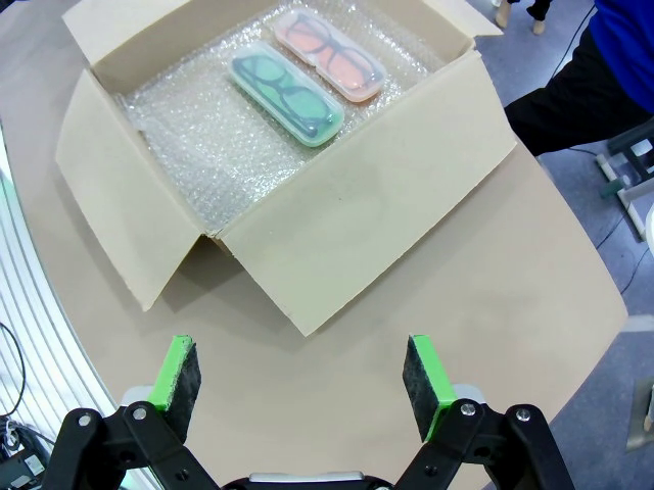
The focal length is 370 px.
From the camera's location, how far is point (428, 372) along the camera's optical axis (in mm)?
110

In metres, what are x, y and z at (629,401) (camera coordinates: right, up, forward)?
(1.384, -0.685, 1.187)

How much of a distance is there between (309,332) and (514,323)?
0.246 m

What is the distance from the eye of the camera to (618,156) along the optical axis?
1357mm

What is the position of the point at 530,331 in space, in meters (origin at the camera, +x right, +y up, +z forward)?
(0.244, -0.095, 0.392)

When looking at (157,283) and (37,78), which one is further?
(37,78)

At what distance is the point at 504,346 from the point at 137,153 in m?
0.430

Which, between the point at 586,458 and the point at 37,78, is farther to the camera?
the point at 586,458

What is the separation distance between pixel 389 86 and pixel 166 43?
0.285m

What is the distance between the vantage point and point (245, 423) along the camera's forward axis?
35.5 centimetres

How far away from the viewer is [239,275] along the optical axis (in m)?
0.381

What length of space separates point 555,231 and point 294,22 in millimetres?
431

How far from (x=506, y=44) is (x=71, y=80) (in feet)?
5.833

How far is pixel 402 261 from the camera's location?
397mm

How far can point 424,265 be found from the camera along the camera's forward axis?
39.7 centimetres

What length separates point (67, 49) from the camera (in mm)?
422

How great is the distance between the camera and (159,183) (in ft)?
0.928

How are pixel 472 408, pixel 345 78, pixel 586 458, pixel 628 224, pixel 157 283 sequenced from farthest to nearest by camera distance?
1. pixel 628 224
2. pixel 586 458
3. pixel 345 78
4. pixel 157 283
5. pixel 472 408

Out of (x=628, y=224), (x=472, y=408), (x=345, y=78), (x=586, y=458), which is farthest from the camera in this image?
(x=628, y=224)

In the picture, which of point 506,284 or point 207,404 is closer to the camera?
point 207,404

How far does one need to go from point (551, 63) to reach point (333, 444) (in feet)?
6.375

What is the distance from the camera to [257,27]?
0.429 meters

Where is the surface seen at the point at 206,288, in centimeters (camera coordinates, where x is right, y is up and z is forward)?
(-12.7, -3.8, 37.7)
